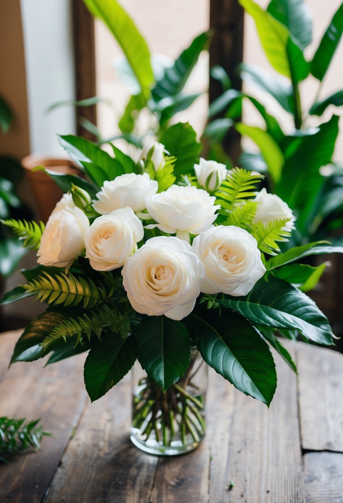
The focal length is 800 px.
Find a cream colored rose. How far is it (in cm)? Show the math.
Pixel: (163, 277)
Edges: (158, 314), (169, 237)
Size in pixels = sqrt((169 - 158)^2 + (314 - 237)^2) = 78 px
Actual size ≈ 9.1 cm
Depth = focal length * actual size / size in pixels = 800 * 9.1 / 78 = 93.3 cm
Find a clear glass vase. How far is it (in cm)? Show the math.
Pixel: (169, 410)
Edges: (148, 453), (198, 353)
Size in pixels = sqrt((198 - 148)^2 + (453 - 353)^2) = 112 px
Actual size ≈ 16.1 cm
Depth = focal length * actual size / size in pixels = 800 * 16.1 / 112 = 115.0 cm
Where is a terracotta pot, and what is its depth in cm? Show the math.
Pixel: (46, 182)
Edges: (44, 223), (49, 157)
Size in pixels = sqrt((49 - 44)^2 + (223 - 157)^2) = 66 px
Actual size ≈ 16.0 cm
Depth = focal length * actual size / size in pixels = 800 * 16.0 / 66 = 193.9 cm
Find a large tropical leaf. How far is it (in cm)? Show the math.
Pixel: (282, 309)
Edges: (221, 300), (331, 329)
Size in pixels = sqrt((331 - 221)^2 + (329 - 300)^2) = 114 px
Actual size ≈ 14.4 cm
Depth = focal length * actual size / size in pixels = 800 * 14.4 / 114 = 101.1 cm
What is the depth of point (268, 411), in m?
1.25
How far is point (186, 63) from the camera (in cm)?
181.7
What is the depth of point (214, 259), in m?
0.93
